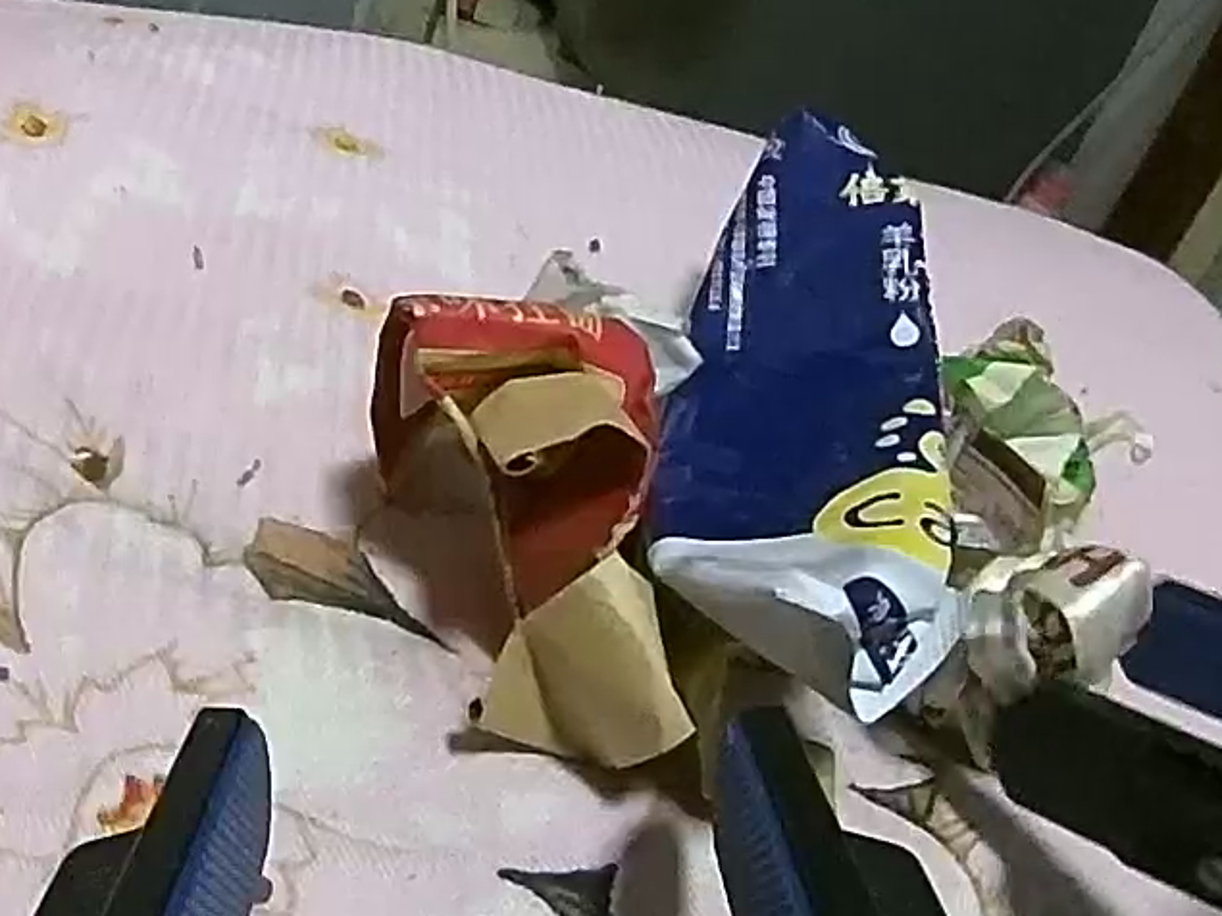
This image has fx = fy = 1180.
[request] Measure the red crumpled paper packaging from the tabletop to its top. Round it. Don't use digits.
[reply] Four centimetres
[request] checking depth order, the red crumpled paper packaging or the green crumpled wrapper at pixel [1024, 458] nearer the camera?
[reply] The red crumpled paper packaging
